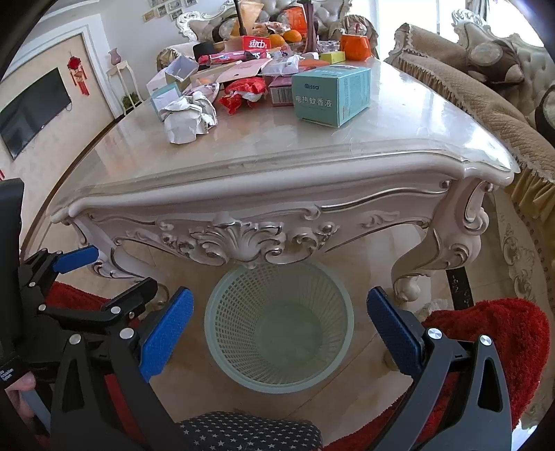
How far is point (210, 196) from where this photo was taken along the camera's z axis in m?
0.173

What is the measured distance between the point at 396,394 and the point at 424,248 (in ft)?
1.277

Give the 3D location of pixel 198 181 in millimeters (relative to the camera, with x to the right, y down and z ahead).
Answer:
(-70, -40, 169)

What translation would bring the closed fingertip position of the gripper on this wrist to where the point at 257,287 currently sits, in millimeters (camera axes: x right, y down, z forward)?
(-51, 88, 316)

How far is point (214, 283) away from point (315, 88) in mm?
599

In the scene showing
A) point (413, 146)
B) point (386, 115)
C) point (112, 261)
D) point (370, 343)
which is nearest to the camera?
point (413, 146)

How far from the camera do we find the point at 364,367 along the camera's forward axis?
42.8 cm

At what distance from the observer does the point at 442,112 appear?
20.0 cm

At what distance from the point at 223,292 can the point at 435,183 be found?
1.265 feet

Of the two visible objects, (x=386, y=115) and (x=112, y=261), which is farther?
(x=112, y=261)

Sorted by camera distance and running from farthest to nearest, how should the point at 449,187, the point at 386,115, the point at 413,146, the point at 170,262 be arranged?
1. the point at 170,262
2. the point at 449,187
3. the point at 386,115
4. the point at 413,146

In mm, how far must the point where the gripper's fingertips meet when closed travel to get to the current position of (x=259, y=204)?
116

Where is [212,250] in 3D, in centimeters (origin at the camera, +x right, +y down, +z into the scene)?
(-10.1, 3.2, 30.0)

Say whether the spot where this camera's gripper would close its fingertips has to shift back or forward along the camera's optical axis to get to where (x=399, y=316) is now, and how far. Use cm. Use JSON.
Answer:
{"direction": "back", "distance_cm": 5.3}

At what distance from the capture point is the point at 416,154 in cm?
15.6

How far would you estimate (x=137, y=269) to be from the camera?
43.9cm

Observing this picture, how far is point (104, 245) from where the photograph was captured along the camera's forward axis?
0.330 metres

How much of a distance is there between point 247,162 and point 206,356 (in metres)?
0.557

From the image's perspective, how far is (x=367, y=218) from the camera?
26.7cm

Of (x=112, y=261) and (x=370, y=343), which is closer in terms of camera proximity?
(x=112, y=261)

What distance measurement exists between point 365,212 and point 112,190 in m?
0.311

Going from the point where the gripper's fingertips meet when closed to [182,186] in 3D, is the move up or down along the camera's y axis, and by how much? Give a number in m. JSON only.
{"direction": "up", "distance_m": 0.073}

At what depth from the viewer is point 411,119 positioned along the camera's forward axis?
0.184 meters

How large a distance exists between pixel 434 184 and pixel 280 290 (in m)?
0.379

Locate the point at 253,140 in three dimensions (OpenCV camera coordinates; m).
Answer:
(-0.024, -0.079, 0.178)

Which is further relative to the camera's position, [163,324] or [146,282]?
[146,282]

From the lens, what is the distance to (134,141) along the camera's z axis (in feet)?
0.815
